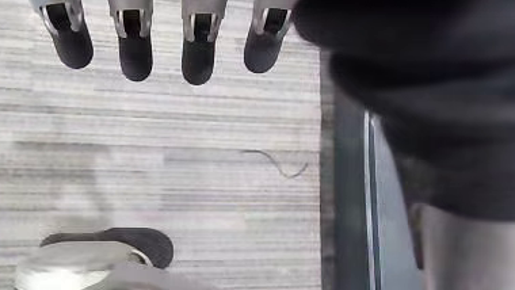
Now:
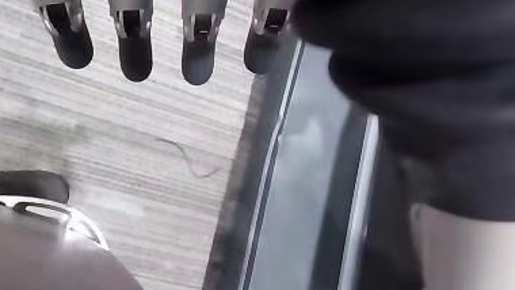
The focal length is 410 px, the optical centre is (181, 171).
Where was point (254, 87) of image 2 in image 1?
[321, 75]
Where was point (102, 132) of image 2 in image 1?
[188, 159]
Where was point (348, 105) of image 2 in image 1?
hidden
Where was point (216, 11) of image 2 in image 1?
on the gripper
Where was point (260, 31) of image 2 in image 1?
on the gripper
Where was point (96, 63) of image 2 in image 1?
[167, 94]
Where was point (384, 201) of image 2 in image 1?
hidden
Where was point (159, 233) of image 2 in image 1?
[266, 242]
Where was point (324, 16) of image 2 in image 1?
on the gripper
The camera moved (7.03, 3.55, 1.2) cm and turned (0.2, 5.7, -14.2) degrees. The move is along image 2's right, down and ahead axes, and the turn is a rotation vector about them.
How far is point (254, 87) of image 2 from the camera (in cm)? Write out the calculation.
Same point in image 1: (321, 75)
Lens distortion: small
Without the rotation = (321, 75) rotated by (-0.2, -5.7, 14.2) degrees = (295, 111)
Parallax in x = 295 − 254 = 41 px
Pixels from centre = 295 − 181 = 114 px
Depth = (focal length × move right − pixels from centre × move ahead) / parallax = (410 × 7.03 − 114 × 1.2) / 41 = (2882.3 − 136.8) / 41 = 2745.5 / 41 = 67.0 cm
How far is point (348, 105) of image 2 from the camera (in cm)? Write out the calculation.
Same point in image 1: hidden, so can't triangulate
Depth by eye ≈ 57.2 cm
